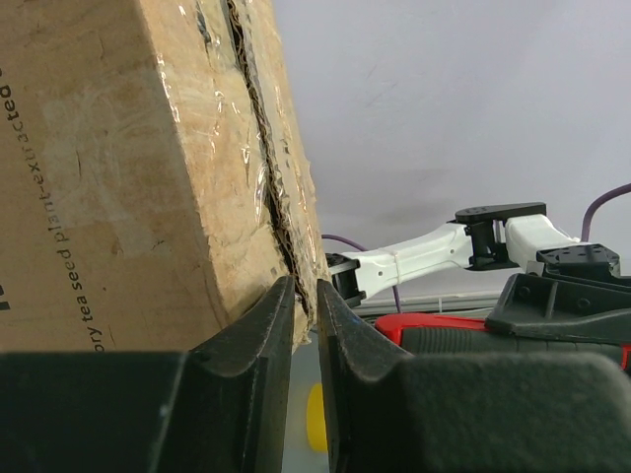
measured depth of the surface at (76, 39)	11.0 centimetres
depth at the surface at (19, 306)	15.4 centimetres
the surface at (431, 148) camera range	71.1 centimetres
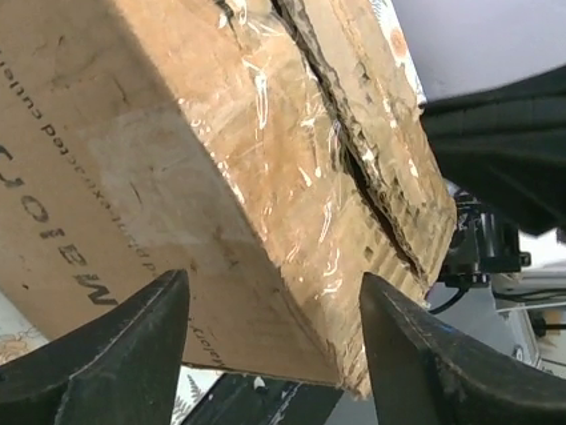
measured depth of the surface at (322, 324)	15.5 centimetres
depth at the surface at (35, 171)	17.6 centimetres
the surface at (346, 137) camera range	17.3 centimetres
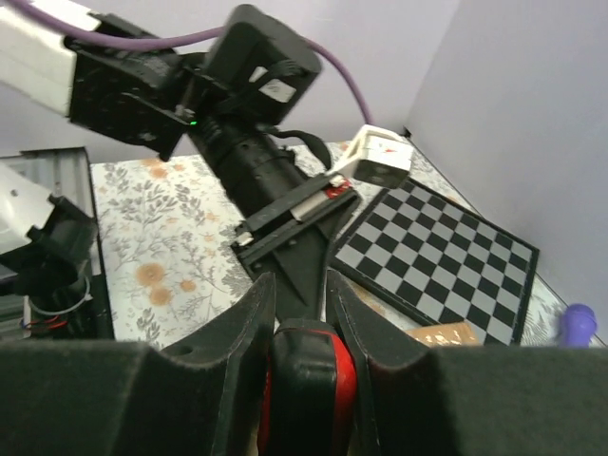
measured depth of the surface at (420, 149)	94.6 centimetres
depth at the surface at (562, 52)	62.2 centimetres
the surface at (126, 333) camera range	46.1 centimetres
